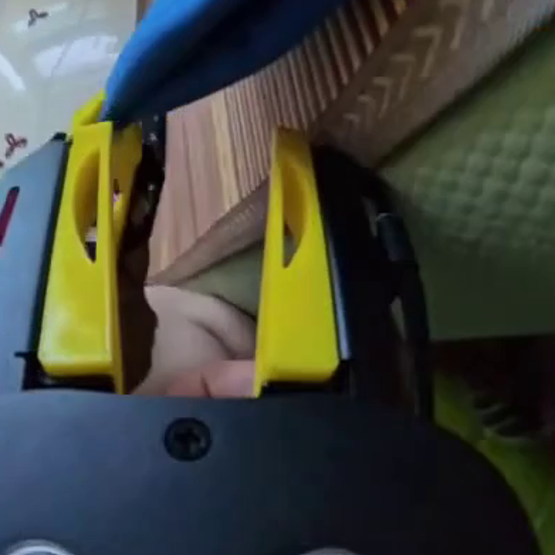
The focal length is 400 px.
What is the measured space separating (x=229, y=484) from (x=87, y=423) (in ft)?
0.068

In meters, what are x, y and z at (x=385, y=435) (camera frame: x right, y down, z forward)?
(0.016, 0.024, 0.059)

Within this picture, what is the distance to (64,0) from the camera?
1410 mm

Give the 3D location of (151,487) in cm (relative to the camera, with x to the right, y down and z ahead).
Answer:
(-1.5, 2.9, 5.0)

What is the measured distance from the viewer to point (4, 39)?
1340 millimetres

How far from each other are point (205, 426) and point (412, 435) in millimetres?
31

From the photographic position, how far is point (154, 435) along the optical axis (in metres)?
0.053

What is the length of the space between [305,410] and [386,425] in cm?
1.3

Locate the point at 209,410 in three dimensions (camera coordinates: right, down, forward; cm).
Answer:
(-0.9, 1.9, 5.7)

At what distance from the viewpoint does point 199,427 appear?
56 mm

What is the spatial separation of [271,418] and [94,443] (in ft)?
0.080

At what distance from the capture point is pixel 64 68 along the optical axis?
1413mm

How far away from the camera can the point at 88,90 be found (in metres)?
1.426

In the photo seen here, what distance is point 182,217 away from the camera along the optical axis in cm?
72.1

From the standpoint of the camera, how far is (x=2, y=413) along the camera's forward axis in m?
0.050

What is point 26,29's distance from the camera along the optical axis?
53.80 inches
